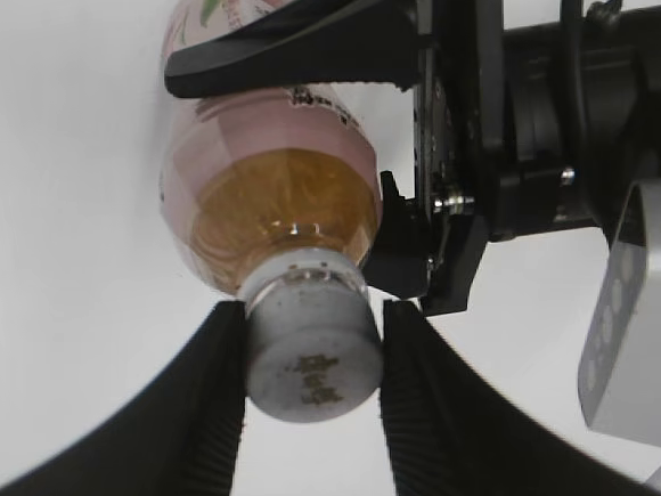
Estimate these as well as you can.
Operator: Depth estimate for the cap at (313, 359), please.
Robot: The depth is 4.2 inches.
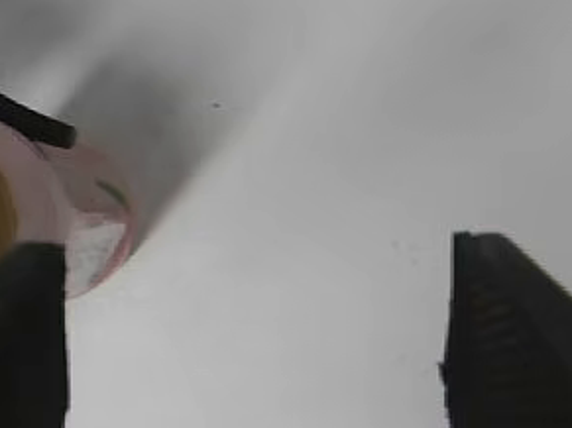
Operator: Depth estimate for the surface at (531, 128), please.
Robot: The depth is 15.8 inches.
